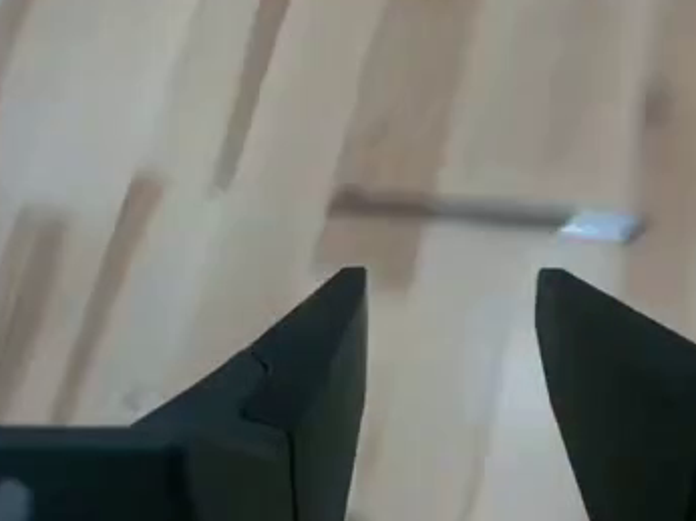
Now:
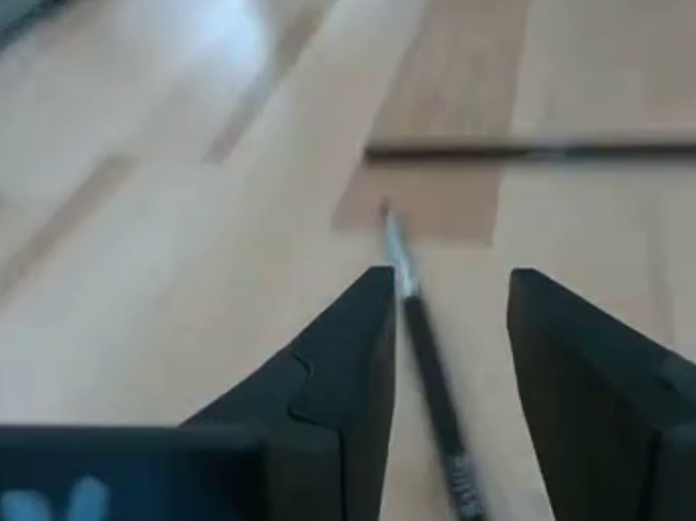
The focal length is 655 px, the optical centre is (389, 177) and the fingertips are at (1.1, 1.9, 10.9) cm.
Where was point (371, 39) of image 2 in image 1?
[336, 34]
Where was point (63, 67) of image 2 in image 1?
[61, 30]
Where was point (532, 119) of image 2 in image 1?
[454, 173]
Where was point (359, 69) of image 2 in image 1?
[325, 82]
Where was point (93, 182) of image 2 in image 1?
[131, 206]
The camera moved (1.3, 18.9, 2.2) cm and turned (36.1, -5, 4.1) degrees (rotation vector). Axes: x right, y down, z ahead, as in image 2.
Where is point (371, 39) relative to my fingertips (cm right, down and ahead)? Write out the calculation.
In image 1: (336, 34)
Lens distortion: small
With the camera's turn undone = (336, 34) rotated by (-36.1, 5, -4.1) degrees = (399, 468)
Disparity in y = 468 - 39 = 429 px
Pixels from centre = 468 - 177 = 291 px
Depth = (focal length * move down - pixels from centre * move ahead) / disparity = (655 * 18.9 - 291 * 2.2) / 429 = (12379.5 - 640.2) / 429 = 11739.3 / 429 = 27.4 cm
Right of the camera = (x - centre x) * depth / focal length = (371 - 389) * 27.4 / 655 = -0.8 cm
Down from the camera = (y - centre y) * depth / focal length = (39 - 177) * 27.4 / 655 = -5.8 cm
Offset = (right, down, depth) - fingertips = (-0.8, -5.8, 27.4) - (1.1, 1.9, 10.9) = (-1.9, -7.7, 16.5) cm
Between the fingers? no
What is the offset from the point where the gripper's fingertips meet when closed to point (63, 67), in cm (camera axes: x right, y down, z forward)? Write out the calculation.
In image 1: (61, 30)
Lens distortion: small
With the camera's turn undone = (61, 30) rotated by (-36.1, 5, -4.1) degrees = (116, 482)
Disparity in y = 482 - 67 = 415 px
Pixels from centre = 482 - 177 = 305 px
Depth = (focal length * move down - pixels from centre * move ahead) / disparity = (655 * 18.9 - 305 * 2.2) / 415 = (12379.5 - 671) / 415 = 11708.5 / 415 = 28.2 cm
Right of the camera: about -14.2 cm
Down from the camera: about -4.8 cm
Offset = (right, down, depth) - fingertips = (-14.2, -4.8, 28.2) - (1.1, 1.9, 10.9) = (-15.3, -6.7, 17.3) cm
Between the fingers? no
